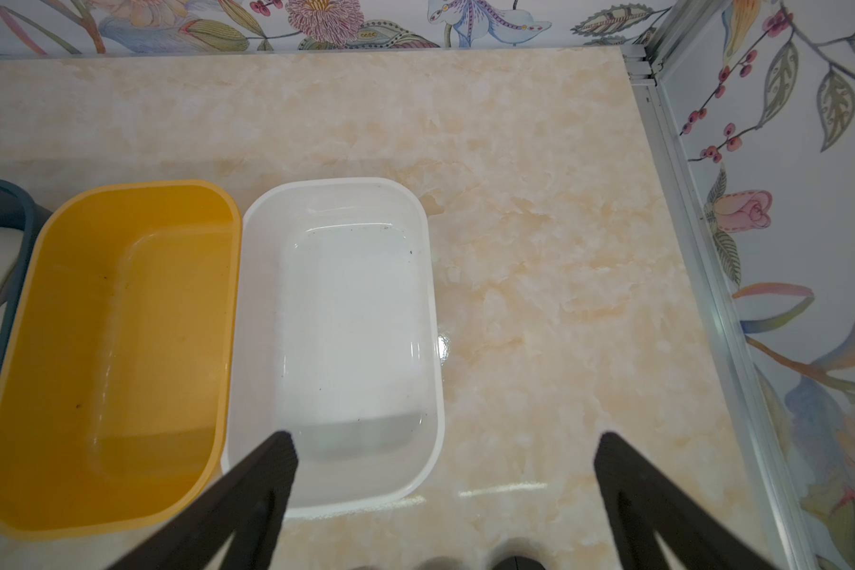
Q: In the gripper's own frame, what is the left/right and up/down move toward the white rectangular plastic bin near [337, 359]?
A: 0.108 metres left, 0.120 metres down
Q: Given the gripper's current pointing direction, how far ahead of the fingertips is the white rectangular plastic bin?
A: 0.179 metres
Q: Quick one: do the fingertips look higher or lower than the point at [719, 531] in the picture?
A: higher
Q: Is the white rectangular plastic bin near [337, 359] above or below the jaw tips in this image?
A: above
